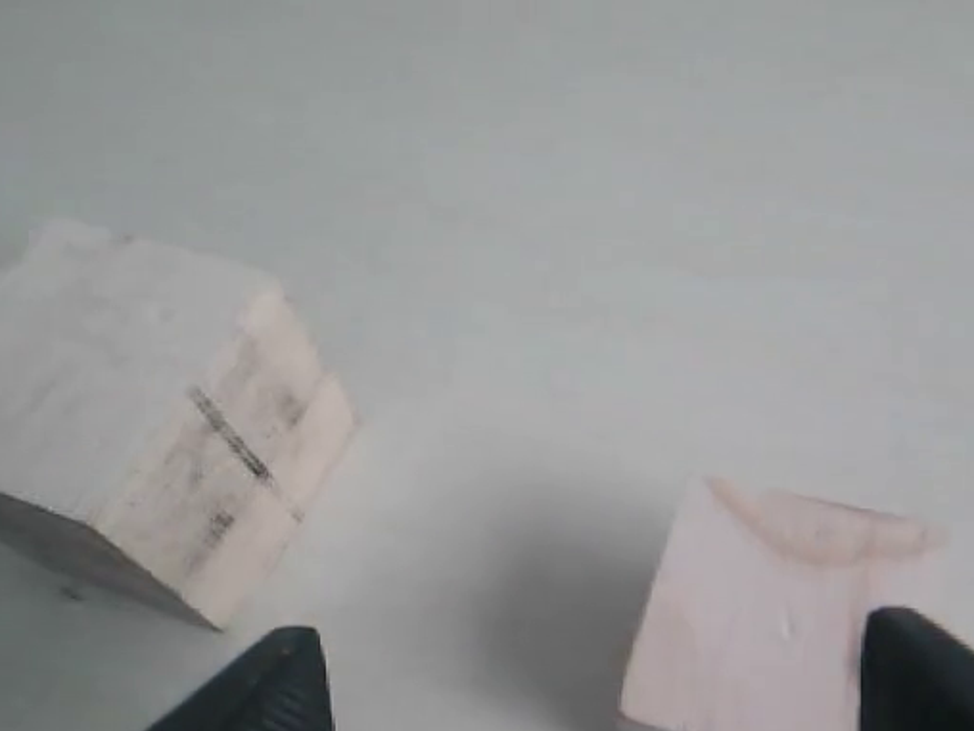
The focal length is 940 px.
**Question:** Pulling a string tight with the smallest cube at pixel (741,689) as the anchor and the largest cube at pixel (162,423) as the far end, which way does it stretch in the image, left or right?
**Answer:** left

**Question:** If a vertical line is drawn on the image halfway between the smallest cube at pixel (741,689) and the largest cube at pixel (162,423), is the largest cube at pixel (162,423) to its left or right?
**Answer:** left

